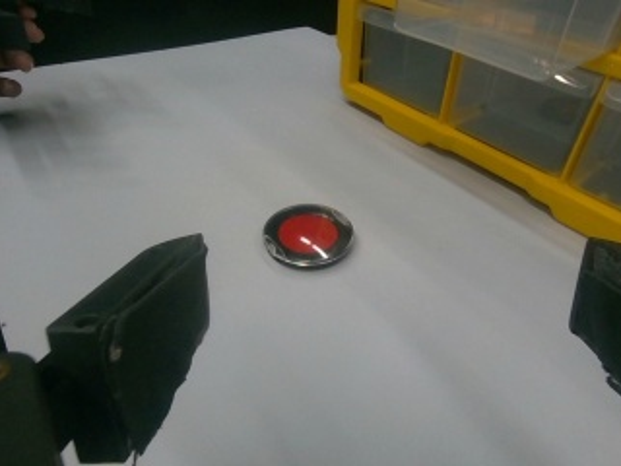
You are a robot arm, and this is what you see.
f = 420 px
Query: is the red disc thinner than 2cm across
Answer yes or no.
Result: no
